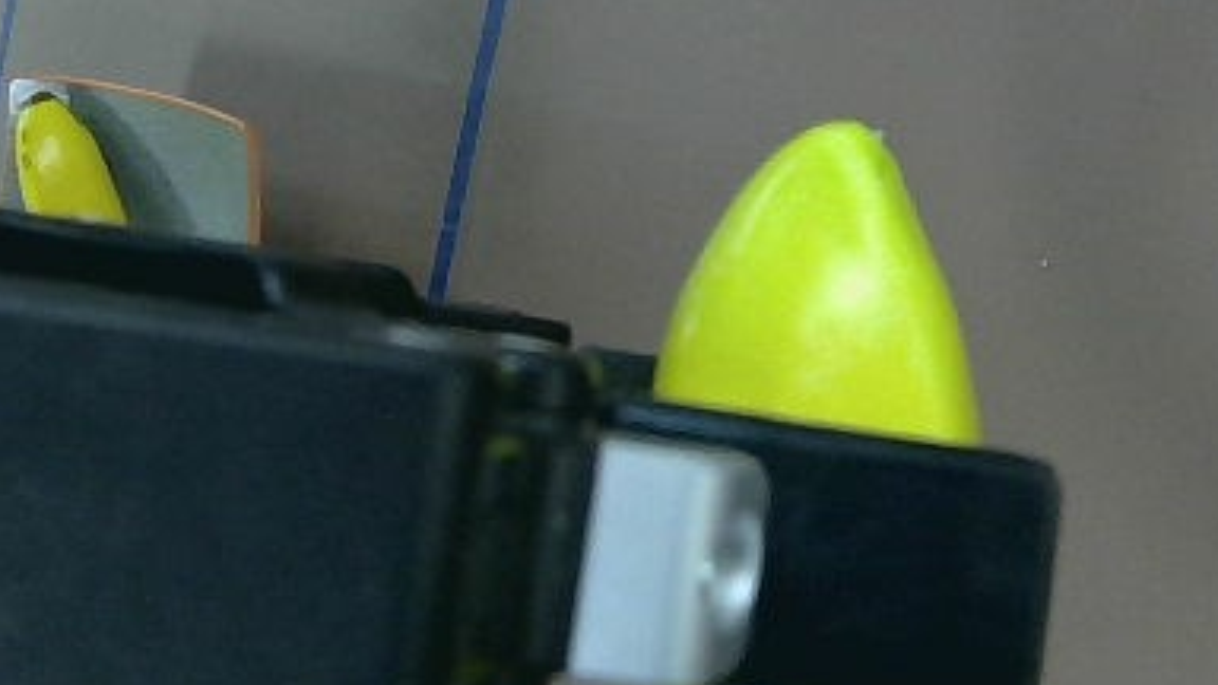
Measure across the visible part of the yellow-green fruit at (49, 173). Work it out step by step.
Actual size ≈ 3.6 cm
Edge pixels: (20, 185), (100, 153)
Size in pixels = √((100 - 20)² + (185 - 153)²) = 86 px
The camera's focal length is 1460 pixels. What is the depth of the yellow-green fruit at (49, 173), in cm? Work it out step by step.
Depth = focal length × actual size / size in pixels = 1460 × 3.6 / 86 = 61.1 cm
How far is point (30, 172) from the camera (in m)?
0.635
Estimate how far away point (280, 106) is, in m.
0.652
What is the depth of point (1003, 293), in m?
0.421
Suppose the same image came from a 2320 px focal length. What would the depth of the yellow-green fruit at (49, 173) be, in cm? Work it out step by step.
Depth = focal length × actual size / size in pixels = 2320 × 3.6 / 86 = 97.1 cm
